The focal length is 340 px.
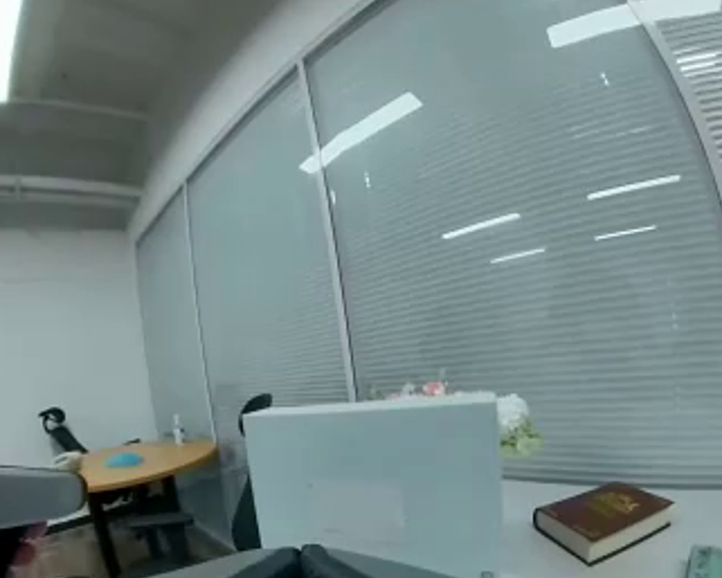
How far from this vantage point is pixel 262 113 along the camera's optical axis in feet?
5.218

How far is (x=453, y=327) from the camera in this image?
980 millimetres

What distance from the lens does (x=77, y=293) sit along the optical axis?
2.283 m

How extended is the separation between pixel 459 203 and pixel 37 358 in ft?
9.757

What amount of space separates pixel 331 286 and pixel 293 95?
0.889 m

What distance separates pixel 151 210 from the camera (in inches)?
93.20

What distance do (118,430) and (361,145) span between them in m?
2.707

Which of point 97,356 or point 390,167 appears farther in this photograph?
point 97,356

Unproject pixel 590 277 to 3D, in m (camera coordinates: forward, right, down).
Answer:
(0.782, 0.548, -0.049)

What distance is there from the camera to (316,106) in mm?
1367

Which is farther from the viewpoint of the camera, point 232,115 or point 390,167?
point 232,115

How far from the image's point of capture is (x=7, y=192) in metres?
1.738

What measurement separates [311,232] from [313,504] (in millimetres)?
1155

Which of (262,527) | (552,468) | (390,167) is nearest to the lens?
(262,527)

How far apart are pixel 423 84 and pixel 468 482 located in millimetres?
1169

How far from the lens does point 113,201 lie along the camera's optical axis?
245.0 cm

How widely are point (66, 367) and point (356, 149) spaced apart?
2639 millimetres

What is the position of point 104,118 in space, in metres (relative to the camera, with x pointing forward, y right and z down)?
(2.393, -2.063, -1.601)

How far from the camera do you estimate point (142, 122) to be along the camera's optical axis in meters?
2.621

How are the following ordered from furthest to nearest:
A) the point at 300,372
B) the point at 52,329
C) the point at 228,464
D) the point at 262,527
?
1. the point at 52,329
2. the point at 228,464
3. the point at 300,372
4. the point at 262,527

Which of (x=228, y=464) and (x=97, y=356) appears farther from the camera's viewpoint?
(x=97, y=356)

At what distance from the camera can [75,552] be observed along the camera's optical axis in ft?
4.477

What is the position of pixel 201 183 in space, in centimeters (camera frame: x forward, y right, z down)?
(192.1, -91.8, -66.8)
